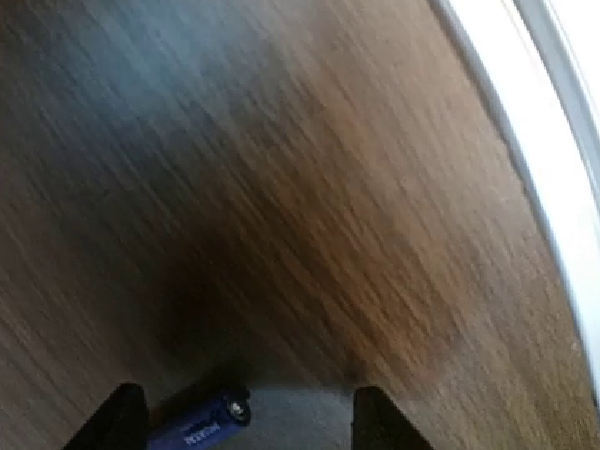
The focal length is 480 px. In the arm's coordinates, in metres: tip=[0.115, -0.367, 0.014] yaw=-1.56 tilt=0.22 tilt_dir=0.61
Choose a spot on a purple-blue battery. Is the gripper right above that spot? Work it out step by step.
Purple-blue battery: at (223, 416)
Where the gripper would land: (253, 383)
Offset right in the picture ≈ -0.006 m
Offset up in the picture ≈ -0.006 m
Picture right, in the arm's axes = (cos(yaw), sin(yaw)) = (cos(-1.56), sin(-1.56)) = (0.011, -1.000)
Picture up, in the arm's axes = (-sin(yaw), cos(yaw)) = (1.000, 0.011)
Move = offset right × picture right + offset up × picture up = -0.006 × (0.011, -1.000) + (-0.006) × (1.000, 0.011) = (-0.006, 0.006) m
Goal = tip + move = (0.115, -0.367) + (-0.006, 0.006) = (0.109, -0.361) m
Distance to move = √((-0.006)² + 0.006²) = 0.008 m
Lined up (within 0.02 m)? 0.008 < 0.02, so yes
